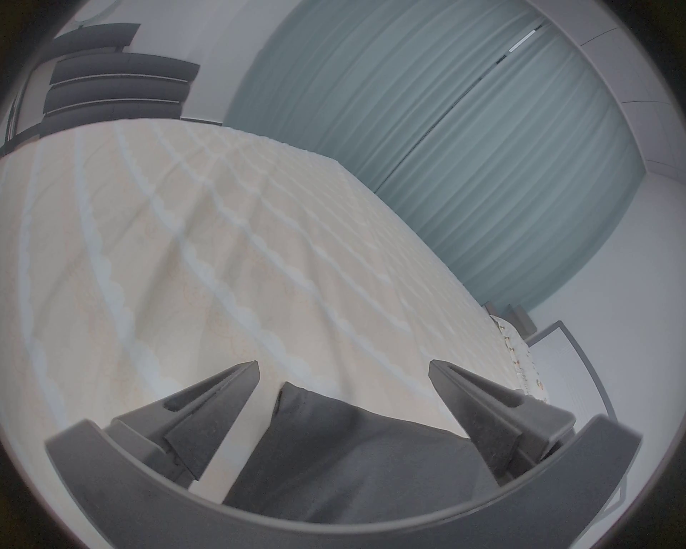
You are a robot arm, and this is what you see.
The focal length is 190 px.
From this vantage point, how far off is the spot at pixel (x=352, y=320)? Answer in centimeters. approximately 21.2 cm
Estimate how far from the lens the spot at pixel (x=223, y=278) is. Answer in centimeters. approximately 14.4 cm
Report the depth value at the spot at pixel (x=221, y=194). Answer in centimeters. approximately 20.6 cm
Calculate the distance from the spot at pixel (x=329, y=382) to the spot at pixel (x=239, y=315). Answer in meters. approximately 0.093 m
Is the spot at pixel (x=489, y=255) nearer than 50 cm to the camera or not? no
